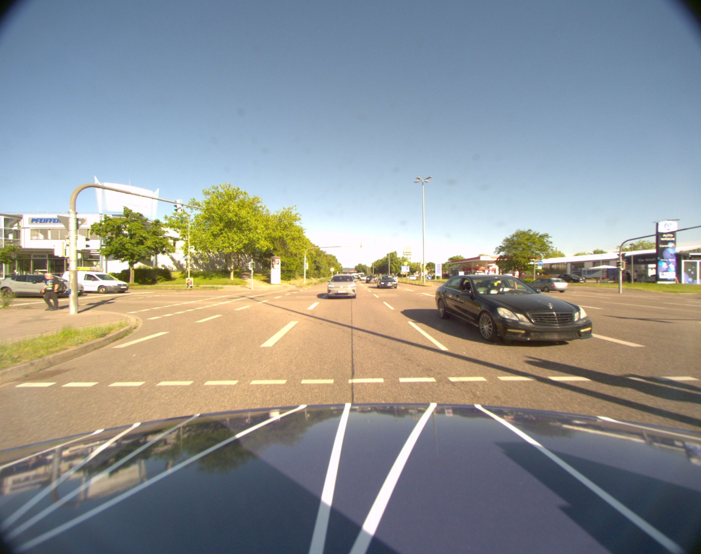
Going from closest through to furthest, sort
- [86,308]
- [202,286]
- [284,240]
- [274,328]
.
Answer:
[274,328]
[86,308]
[202,286]
[284,240]

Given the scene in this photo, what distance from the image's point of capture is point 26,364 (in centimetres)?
458

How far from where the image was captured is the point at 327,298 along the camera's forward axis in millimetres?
17532

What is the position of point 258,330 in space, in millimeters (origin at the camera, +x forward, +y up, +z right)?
(7831, -1671, -2858)

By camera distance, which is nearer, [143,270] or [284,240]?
[143,270]

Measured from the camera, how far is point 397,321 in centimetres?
890

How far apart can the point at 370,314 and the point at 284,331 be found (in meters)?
4.00

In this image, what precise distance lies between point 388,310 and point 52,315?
14500mm

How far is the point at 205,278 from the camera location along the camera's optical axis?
38.5 meters

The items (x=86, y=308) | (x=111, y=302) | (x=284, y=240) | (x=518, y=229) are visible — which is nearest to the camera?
(x=86, y=308)

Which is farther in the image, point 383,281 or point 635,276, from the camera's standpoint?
point 635,276

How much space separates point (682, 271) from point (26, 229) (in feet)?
304

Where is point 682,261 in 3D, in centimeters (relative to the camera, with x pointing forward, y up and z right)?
(3155, 198, 4120)

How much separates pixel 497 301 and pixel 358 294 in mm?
14472

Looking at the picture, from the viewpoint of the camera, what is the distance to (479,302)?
21.3ft

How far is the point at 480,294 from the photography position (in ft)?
27.4

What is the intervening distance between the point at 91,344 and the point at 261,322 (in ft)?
14.3

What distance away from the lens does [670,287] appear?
28310 mm

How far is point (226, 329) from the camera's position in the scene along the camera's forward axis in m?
8.07

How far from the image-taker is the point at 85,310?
12.3 meters

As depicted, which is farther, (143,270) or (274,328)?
(143,270)

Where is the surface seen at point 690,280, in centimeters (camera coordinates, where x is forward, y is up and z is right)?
(3154, -39, 4220)

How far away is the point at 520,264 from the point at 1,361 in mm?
48907
